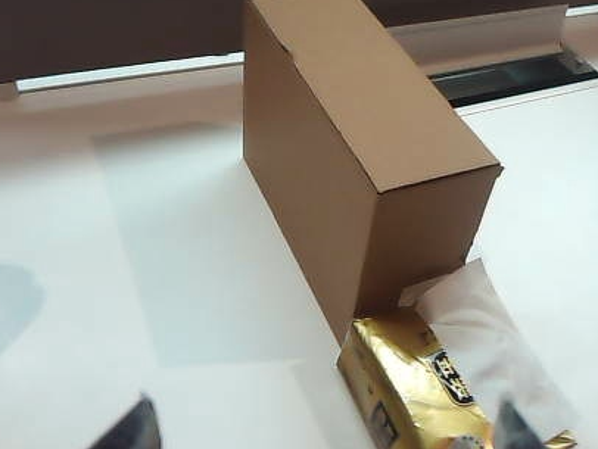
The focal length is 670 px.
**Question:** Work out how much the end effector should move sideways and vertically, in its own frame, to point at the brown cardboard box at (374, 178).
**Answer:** left: 0.2cm, down: 12.1cm

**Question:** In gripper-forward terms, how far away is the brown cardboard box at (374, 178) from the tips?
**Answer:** 27.2cm

